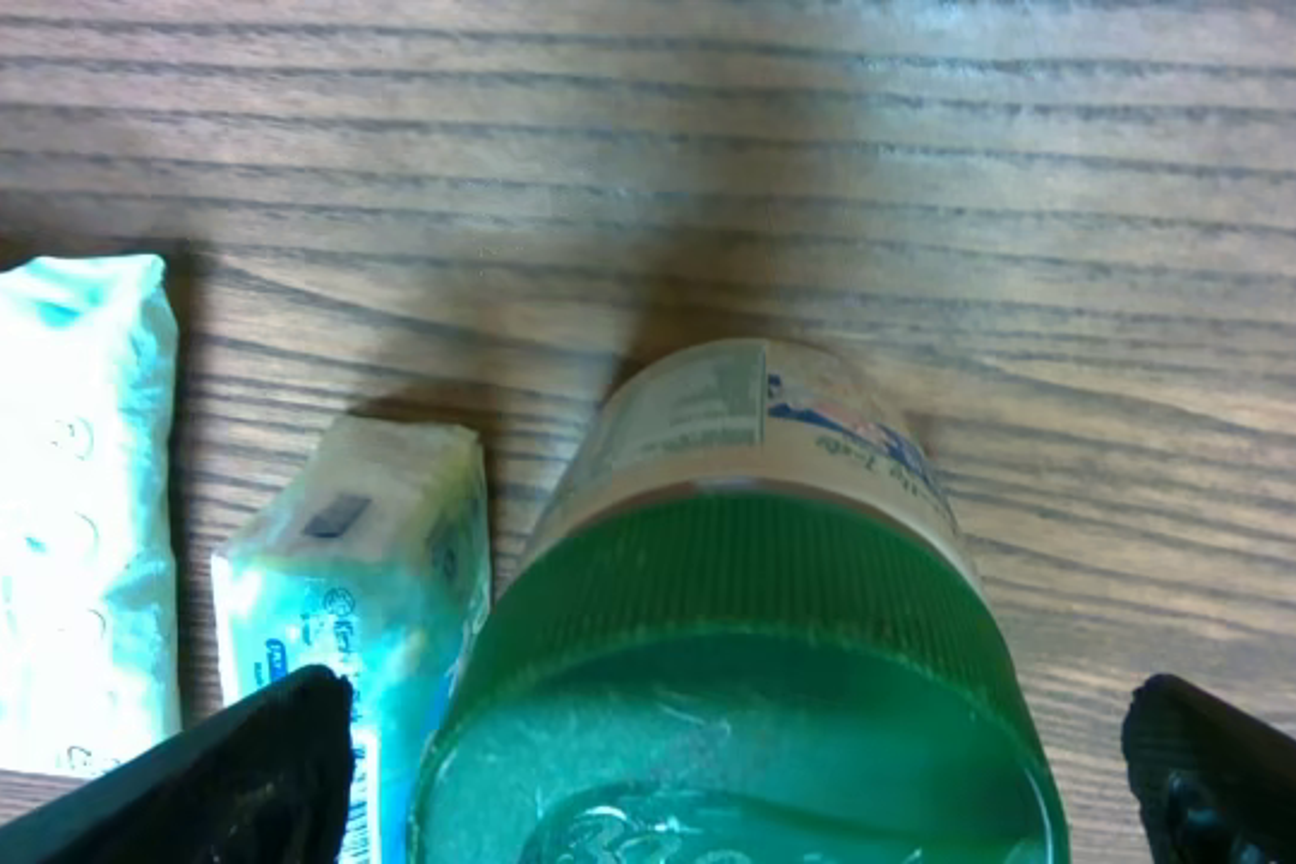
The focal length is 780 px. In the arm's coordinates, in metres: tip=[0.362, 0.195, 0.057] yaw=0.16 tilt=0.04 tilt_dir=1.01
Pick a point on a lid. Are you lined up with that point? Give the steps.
Lid: pixel (745, 697)
Going straight down, the gripper lands at: (752, 481)
Gap right in the picture ≈ -0.001 m
Gap up in the picture ≈ 0.021 m, ignoring height (the point only appears below the landing spot because of the viewpoint)
Picture right, in the arm's axes = (cos(yaw), sin(yaw)) = (cos(0.16), sin(0.16)) = (0.987, 0.159)
Picture up, in the arm's axes = (-sin(yaw), cos(yaw)) = (-0.159, 0.987)
Move = gap right × picture right + gap up × picture up = -0.001 × (0.987, 0.159) + 0.021 × (-0.159, 0.987) = (-0.004, 0.021) m
Goal = tip + move = (0.362, 0.195) + (-0.004, 0.021) = (0.358, 0.216) m
Length of the move = √((-0.004)² + 0.021²) = 0.021 m
Lined up (within 0.02 m)? 0.021 ≥ 0.02, so no
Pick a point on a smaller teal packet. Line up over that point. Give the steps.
Smaller teal packet: pixel (358, 589)
Going straight down, the gripper lands at: (752, 481)
Gap right in the picture ≈ -0.053 m
Gap up in the picture ≈ 0.008 m, ignoring height (the point only appears below the landing spot because of the viewpoint)
Picture right, in the arm's axes = (cos(yaw), sin(yaw)) = (cos(0.16), sin(0.16)) = (0.987, 0.159)
Picture up, in the arm's axes = (-sin(yaw), cos(yaw)) = (-0.159, 0.987)
Move = gap right × picture right + gap up × picture up = -0.053 × (0.987, 0.159) + 0.008 × (-0.159, 0.987) = (-0.054, -0.001) m
Goal = tip + move = (0.362, 0.195) + (-0.054, -0.001) = (0.308, 0.194) m
Length of the move = √((-0.054)² + (-0.001)²) = 0.054 m
Lined up to begin with (within 0.02 m)? 0.054 ≥ 0.02, so no
